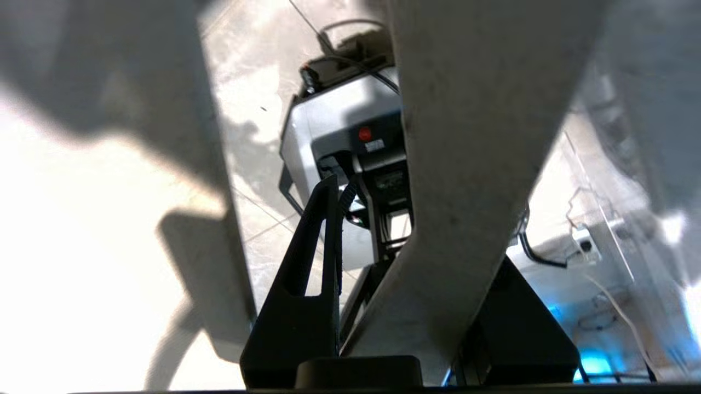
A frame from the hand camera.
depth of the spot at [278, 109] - 1.017 m
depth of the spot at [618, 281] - 1.352 m
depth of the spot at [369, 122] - 0.770 m
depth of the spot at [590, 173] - 1.082 m
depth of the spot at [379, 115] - 0.757 m
